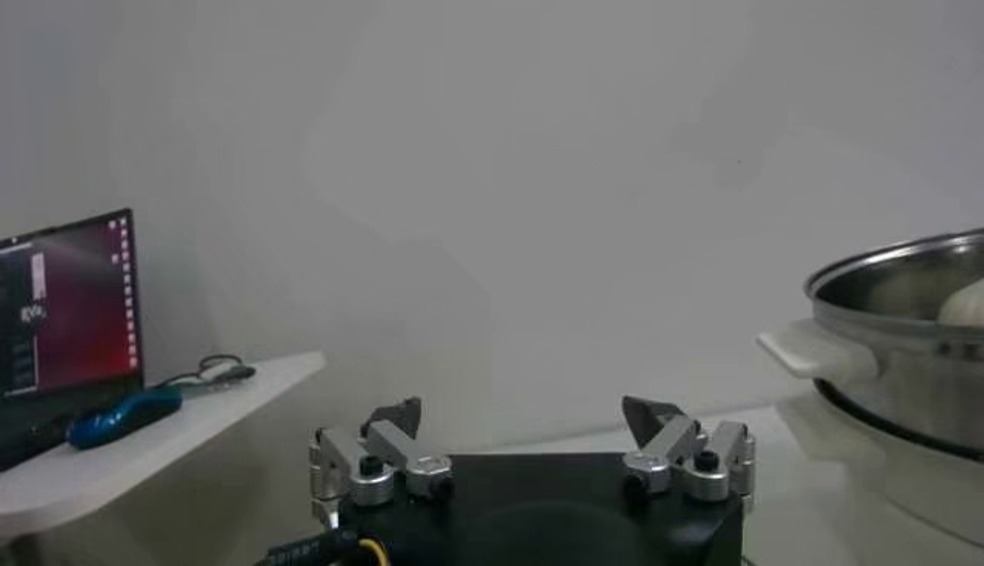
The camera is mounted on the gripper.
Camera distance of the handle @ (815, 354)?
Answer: The depth of the handle @ (815, 354) is 32.5 cm.
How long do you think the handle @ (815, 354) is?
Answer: The true length of the handle @ (815, 354), not its pixel size, is 7.4 cm.
